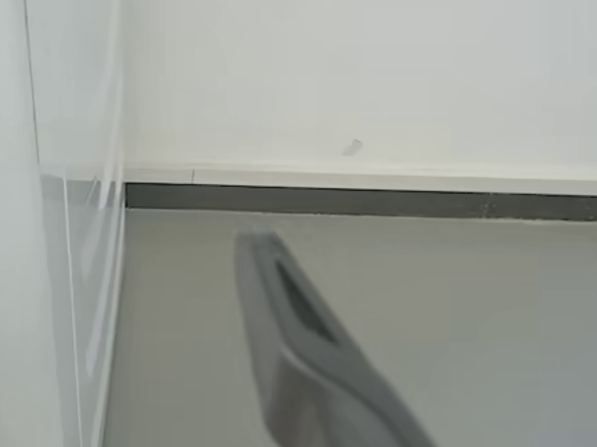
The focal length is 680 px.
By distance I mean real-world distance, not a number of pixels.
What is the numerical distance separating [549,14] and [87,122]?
2.239 feet

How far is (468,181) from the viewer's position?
3.404ft

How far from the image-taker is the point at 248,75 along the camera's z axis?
93.0 cm

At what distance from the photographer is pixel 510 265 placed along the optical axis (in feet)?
3.292

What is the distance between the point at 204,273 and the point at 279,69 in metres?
0.286

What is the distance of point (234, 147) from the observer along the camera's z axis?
988 mm

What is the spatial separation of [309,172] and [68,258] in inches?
26.46

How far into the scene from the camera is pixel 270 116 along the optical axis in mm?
966

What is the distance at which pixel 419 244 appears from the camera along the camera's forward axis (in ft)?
3.357

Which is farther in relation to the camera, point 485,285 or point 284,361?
point 485,285

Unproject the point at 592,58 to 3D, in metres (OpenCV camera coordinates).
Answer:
(0.351, -0.206, 0.980)

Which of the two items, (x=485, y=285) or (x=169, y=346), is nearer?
(x=169, y=346)

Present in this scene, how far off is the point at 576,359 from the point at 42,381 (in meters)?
0.678

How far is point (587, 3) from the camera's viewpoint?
93.9 cm

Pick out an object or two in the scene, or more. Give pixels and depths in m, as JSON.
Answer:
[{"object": "dark skirting", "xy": [387, 199], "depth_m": 1.050}]

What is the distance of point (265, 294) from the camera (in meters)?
0.103

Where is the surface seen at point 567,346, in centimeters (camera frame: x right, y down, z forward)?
(29.0, 13.8, 88.7)

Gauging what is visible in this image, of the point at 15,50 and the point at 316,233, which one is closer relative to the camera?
the point at 15,50
